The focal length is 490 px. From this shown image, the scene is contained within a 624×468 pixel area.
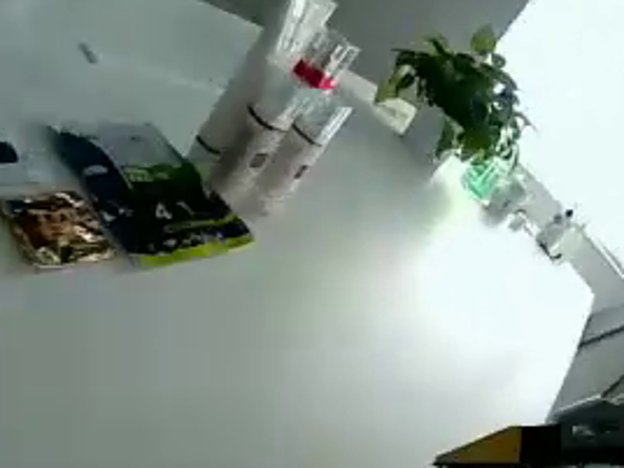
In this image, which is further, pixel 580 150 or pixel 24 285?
pixel 580 150

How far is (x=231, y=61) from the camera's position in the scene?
0.80m

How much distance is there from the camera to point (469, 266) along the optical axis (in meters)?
0.73

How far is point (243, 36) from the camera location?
104.3cm

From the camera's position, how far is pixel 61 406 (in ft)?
0.61

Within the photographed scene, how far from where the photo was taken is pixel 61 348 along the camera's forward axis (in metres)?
0.21

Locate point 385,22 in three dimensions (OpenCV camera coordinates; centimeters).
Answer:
(47.7, -125.9, 273.4)

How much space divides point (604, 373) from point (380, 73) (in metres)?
2.02

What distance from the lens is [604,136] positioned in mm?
2173

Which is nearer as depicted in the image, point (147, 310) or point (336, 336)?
point (147, 310)

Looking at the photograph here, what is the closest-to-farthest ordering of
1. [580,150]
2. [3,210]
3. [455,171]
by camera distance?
[3,210] < [455,171] < [580,150]

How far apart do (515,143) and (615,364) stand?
5.068ft

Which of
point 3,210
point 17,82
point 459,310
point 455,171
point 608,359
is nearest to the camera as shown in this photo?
point 3,210

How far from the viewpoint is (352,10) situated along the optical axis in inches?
110.90

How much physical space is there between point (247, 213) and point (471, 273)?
0.43 m

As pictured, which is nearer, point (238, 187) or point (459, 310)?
point (238, 187)

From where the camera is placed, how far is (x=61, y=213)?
0.898ft

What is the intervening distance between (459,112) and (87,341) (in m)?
1.04

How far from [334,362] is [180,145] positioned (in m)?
0.24

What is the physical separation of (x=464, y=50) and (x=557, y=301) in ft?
6.26

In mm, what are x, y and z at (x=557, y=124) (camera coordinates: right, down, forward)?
(1306, -582, 2309)

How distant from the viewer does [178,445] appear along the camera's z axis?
20.8cm

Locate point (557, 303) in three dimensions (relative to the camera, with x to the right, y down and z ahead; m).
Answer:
(0.571, 0.144, 1.021)
